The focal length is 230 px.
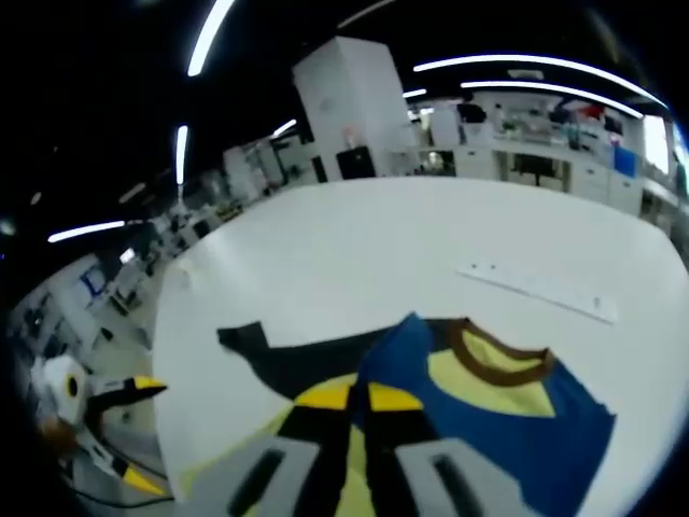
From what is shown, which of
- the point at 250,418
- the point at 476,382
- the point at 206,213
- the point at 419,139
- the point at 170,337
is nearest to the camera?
the point at 476,382

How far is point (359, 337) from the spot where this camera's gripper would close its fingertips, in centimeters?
16.9

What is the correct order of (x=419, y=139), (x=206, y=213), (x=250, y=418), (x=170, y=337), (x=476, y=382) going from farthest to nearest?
1. (x=206, y=213)
2. (x=419, y=139)
3. (x=170, y=337)
4. (x=250, y=418)
5. (x=476, y=382)

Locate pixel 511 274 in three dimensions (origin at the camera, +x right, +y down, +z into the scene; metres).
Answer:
(0.262, -0.009, 0.308)

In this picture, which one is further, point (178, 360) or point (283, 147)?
point (283, 147)

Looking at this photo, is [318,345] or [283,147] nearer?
[318,345]

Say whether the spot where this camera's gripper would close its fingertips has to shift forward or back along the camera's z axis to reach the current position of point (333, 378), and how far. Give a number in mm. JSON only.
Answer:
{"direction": "forward", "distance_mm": 125}

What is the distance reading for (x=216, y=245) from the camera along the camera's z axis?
999 mm

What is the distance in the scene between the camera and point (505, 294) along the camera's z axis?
0.927 ft

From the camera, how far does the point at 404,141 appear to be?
219.4 centimetres

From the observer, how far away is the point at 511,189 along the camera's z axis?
606 mm

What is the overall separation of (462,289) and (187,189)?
18.761 feet

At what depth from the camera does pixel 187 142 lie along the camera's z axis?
3.168 m

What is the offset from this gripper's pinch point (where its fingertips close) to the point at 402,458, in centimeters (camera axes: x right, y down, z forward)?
(0.3, -0.3, -7.8)

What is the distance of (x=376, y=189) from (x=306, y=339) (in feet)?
2.621

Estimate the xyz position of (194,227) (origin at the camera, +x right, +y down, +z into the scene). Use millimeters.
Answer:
(-3513, -1141, 3995)

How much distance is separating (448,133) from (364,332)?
2285mm

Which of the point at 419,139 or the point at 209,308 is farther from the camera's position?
the point at 419,139

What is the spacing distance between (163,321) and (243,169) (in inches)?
208.75

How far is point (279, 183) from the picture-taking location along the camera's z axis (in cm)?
517.2

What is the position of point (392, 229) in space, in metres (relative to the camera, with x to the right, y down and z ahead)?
(0.097, -0.123, 0.548)

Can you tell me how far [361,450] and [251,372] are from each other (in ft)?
0.672

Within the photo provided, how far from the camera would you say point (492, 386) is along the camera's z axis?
0.604ft

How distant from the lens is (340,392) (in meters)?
0.092

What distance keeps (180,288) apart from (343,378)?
2.612 ft

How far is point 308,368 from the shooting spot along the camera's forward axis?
0.892 feet

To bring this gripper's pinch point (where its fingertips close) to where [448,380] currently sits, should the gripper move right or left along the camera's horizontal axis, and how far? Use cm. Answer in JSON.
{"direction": "right", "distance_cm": 9.0}
